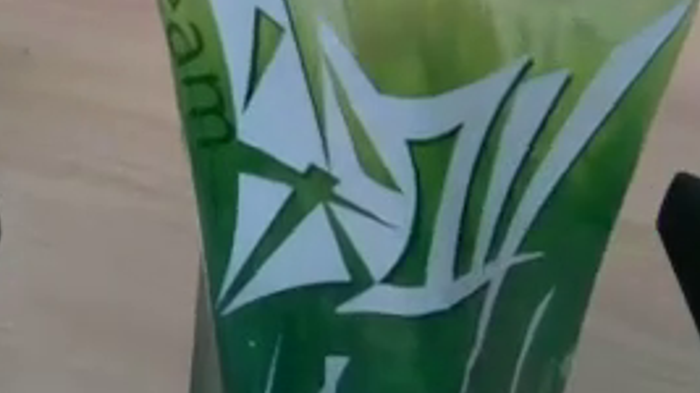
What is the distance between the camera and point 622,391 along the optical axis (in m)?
0.250

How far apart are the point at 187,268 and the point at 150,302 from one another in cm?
1.9

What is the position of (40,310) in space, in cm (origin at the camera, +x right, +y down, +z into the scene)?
(-9.7, 3.6, 25.9)

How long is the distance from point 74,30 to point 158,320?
0.221 metres

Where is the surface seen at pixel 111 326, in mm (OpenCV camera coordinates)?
(-73, 40, 255)

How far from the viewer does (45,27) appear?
0.426 meters

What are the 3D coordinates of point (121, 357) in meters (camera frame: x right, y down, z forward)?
(-0.067, 0.047, 0.245)

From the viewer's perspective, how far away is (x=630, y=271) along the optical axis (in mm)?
292

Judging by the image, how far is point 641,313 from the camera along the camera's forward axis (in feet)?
0.908

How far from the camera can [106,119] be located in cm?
35.5

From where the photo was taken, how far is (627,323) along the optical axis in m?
0.272

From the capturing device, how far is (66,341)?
0.248 meters

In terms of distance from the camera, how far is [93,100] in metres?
0.367

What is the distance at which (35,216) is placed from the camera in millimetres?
297
